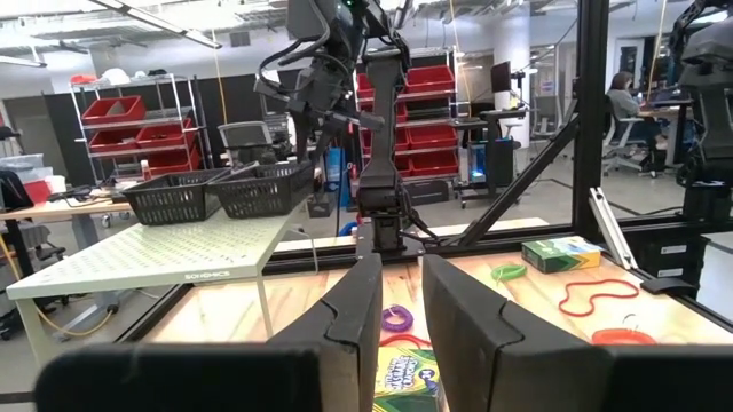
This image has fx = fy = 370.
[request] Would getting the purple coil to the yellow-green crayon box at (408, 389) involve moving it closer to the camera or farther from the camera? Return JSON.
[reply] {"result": "closer"}
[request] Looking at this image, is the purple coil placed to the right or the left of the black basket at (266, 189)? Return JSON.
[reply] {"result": "right"}
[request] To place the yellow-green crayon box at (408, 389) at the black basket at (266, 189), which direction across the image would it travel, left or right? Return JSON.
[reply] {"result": "left"}
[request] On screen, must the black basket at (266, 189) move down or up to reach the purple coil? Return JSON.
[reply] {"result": "down"}
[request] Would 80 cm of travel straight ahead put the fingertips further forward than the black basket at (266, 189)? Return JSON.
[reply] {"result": true}
